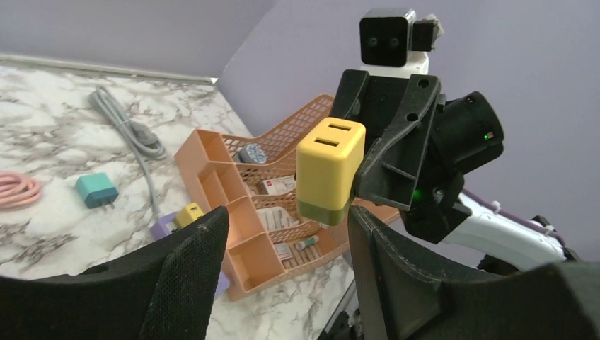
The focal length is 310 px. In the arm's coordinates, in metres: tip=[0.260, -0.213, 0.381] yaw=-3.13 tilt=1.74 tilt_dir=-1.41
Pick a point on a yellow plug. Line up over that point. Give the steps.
Yellow plug: at (330, 150)
Where the gripper would land: below the image
Error right in the image ≈ -0.002 m
Error up in the image ≈ 0.015 m
Image right, in the arm's axes = (cos(yaw), sin(yaw)) = (cos(-3.13), sin(-3.13)) = (-1.000, -0.012)
Image up, in the arm's axes = (-sin(yaw), cos(yaw)) = (0.012, -1.000)
Move = error right × image right + error up × image up = -0.002 × (-1.000, -0.012) + 0.015 × (0.012, -1.000) = (0.002, -0.015) m
Goal = tip + move = (0.260, -0.213) + (0.002, -0.015) = (0.262, -0.228) m
Distance to move = √(0.002² + (-0.015)²) = 0.015 m
Already lined up (within 0.02 m)? 0.015 < 0.02, so yes
